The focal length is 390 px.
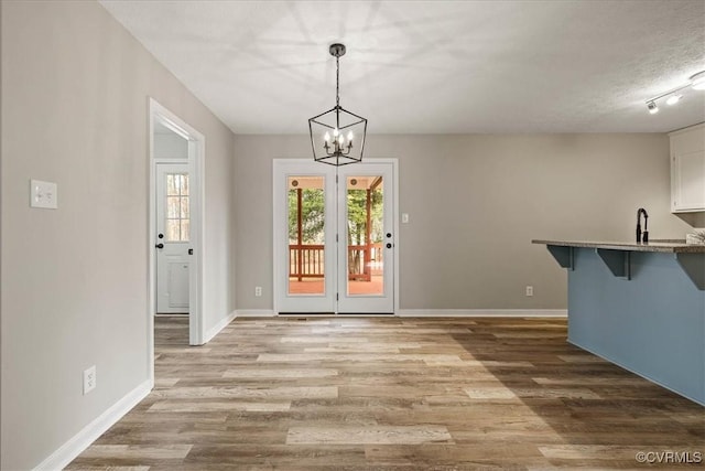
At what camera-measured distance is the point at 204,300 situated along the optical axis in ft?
13.0

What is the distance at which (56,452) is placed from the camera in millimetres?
1838

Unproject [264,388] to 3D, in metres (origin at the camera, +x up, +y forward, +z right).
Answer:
(-1.09, 2.75, -0.62)

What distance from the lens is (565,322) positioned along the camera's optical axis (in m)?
4.82

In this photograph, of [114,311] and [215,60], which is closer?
[114,311]

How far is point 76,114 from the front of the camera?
6.64 feet

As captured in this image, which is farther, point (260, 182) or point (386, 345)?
point (260, 182)

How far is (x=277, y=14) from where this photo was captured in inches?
92.9

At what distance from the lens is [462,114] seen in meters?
4.37

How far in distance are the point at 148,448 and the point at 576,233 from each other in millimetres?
5272

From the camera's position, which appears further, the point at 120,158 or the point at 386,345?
the point at 386,345

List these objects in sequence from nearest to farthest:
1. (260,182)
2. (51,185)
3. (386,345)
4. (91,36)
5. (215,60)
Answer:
(51,185)
(91,36)
(215,60)
(386,345)
(260,182)

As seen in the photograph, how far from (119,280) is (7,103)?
3.84 ft

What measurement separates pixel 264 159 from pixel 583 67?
3.70 metres

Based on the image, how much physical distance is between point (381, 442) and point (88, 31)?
2743mm

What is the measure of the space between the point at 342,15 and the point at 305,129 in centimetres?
262

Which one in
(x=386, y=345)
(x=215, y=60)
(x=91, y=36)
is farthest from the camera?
(x=386, y=345)

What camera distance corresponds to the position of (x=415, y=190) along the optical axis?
522 cm

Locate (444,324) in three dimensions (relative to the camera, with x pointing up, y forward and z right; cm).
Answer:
(-108, 470, 112)

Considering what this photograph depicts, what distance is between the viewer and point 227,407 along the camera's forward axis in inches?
97.0

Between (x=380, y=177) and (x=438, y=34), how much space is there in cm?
272

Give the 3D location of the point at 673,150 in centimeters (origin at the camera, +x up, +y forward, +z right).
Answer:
(112, 511, 423)

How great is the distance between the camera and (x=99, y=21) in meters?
2.24
